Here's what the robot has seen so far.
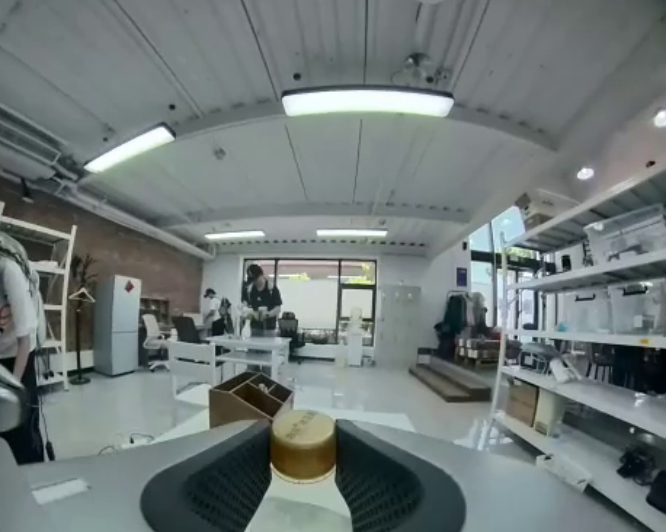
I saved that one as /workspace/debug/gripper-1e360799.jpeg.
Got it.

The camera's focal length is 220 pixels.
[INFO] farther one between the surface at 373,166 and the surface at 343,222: surface at 343,222
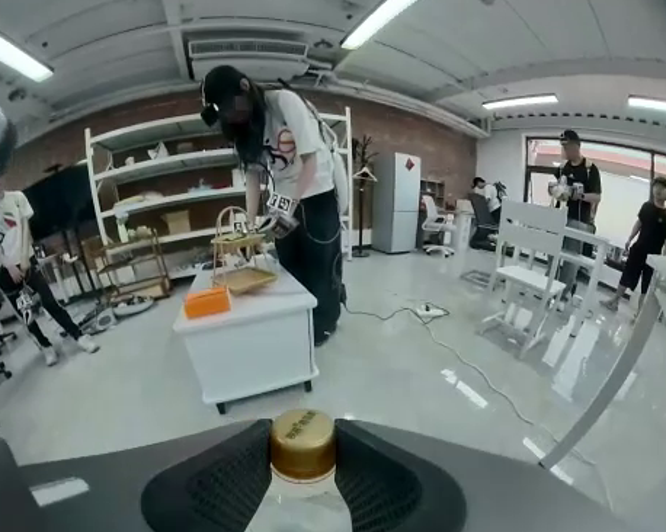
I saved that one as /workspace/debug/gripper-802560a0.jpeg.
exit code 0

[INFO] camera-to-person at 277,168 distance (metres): 1.06
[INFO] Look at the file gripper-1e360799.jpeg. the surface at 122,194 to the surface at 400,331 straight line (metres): 5.58
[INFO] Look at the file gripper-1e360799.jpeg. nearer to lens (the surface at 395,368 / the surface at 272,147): surface at 272,147
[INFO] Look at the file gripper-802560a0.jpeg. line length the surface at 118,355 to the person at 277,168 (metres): 1.62
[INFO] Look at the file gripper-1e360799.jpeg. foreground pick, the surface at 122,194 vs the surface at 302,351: surface at 122,194
